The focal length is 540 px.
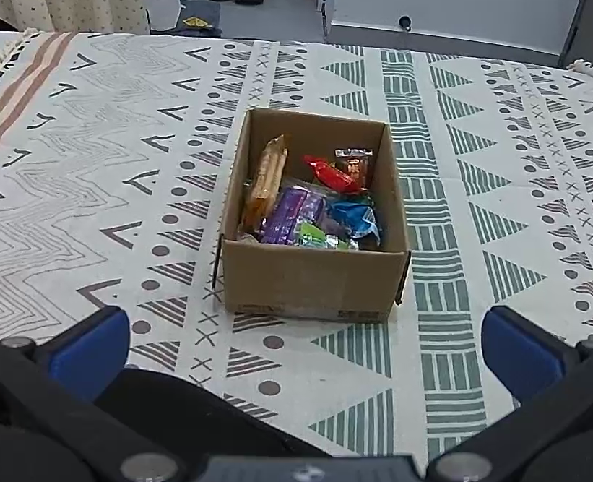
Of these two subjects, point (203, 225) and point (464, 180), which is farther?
point (464, 180)

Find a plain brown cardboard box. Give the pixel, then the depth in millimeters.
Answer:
(314,277), 444 millimeters

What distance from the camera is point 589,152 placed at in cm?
71.3

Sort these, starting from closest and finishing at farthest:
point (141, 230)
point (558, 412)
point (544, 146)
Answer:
point (558, 412) < point (141, 230) < point (544, 146)

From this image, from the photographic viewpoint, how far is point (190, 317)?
0.49 metres

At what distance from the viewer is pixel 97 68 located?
31.05 inches

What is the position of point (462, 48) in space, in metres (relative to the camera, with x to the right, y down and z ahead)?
(0.604, -0.687, 1.796)

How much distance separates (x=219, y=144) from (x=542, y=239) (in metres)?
0.41

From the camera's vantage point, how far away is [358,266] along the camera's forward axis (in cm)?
43.2

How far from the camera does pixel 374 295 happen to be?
0.46 meters

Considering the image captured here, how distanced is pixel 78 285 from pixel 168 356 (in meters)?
0.12

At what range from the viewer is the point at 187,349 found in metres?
0.47

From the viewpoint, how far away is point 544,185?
0.66 metres

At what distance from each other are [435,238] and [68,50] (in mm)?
670

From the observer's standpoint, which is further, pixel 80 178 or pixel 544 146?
pixel 544 146

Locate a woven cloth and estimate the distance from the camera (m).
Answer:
[529, 206], 0.633 m

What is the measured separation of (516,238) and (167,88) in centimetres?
53.1

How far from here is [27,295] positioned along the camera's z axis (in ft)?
1.58

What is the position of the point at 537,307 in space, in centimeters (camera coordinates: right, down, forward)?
(24.8, 7.3, 51.7)
